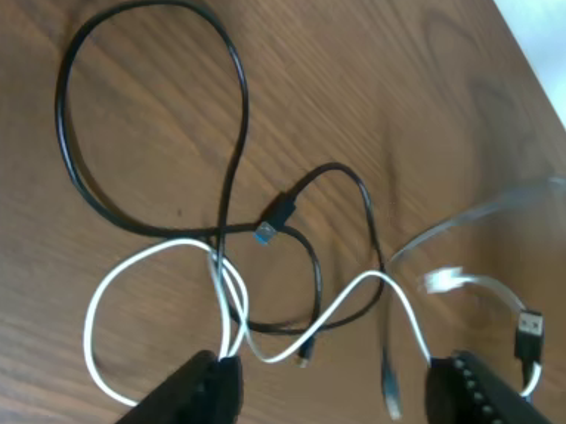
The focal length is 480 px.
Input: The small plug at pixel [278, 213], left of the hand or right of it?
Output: left
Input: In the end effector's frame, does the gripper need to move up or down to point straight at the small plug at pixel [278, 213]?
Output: down
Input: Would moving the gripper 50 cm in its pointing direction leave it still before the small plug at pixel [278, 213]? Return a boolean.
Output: false
